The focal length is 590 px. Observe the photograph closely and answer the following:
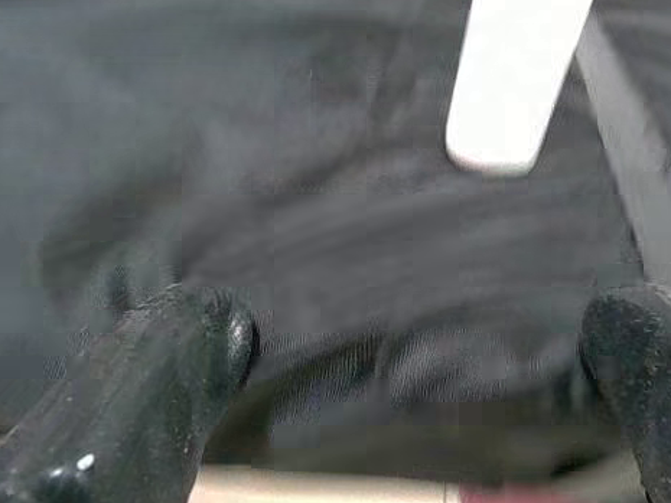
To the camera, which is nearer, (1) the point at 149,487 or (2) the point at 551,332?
(1) the point at 149,487

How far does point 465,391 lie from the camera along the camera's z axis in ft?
0.33

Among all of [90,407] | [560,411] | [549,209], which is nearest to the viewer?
[90,407]

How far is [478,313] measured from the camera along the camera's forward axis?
0.358 ft

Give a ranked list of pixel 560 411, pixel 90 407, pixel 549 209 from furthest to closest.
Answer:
pixel 549 209, pixel 560 411, pixel 90 407

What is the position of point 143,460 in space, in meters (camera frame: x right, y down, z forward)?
(-0.022, 0.024, 0.068)

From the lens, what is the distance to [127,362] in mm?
71

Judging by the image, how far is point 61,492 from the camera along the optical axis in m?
0.06

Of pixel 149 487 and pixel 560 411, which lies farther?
pixel 560 411

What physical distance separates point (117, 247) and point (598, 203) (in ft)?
0.36

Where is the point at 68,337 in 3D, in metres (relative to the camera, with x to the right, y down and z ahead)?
(-0.049, 0.016, 0.109)

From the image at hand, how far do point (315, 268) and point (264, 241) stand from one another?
0.01 m

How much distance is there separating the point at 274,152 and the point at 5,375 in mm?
74

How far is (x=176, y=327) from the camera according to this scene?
0.265ft

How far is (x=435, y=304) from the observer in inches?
4.36

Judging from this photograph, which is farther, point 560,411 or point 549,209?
point 549,209

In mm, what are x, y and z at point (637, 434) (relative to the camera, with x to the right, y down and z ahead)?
(44, 27, 82)

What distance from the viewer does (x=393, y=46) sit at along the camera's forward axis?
0.18 m

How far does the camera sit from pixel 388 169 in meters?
0.14

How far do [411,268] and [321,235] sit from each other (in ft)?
0.07

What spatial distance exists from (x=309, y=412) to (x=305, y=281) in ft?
0.09

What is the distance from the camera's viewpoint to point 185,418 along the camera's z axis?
0.260 ft

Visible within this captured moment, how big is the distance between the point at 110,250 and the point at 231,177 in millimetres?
32
